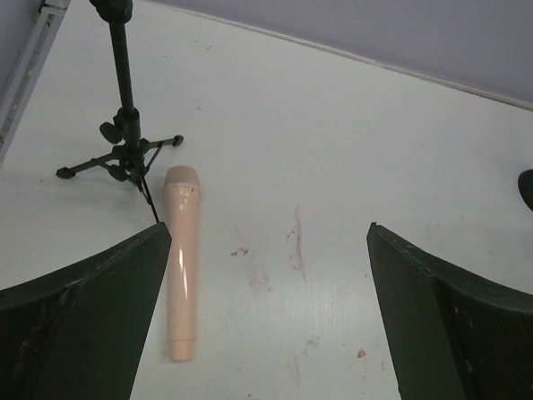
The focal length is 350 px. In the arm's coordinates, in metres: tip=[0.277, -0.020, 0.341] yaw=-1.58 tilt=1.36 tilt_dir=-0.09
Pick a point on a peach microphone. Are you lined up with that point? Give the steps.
Peach microphone: pixel (182, 189)
Going straight down, the gripper lands at: (191, 318)
Error right in the picture ≈ -0.030 m
Error up in the picture ≈ 0.149 m
Picture right, in the arm's axes = (cos(yaw), sin(yaw)) = (cos(-1.58), sin(-1.58)) = (-0.009, -1.000)
Picture up, in the arm's axes = (-sin(yaw), cos(yaw)) = (1.000, -0.009)
Move = error right × picture right + error up × picture up = -0.030 × (-0.009, -1.000) + 0.149 × (1.000, -0.009) = (0.149, 0.029) m
New position = tip + move = (0.277, -0.020) + (0.149, 0.029) = (0.426, 0.009) m
Distance to move = √(0.149² + 0.029²) = 0.152 m
Lined up (within 0.02 m)? 0.152 ≥ 0.02, so no
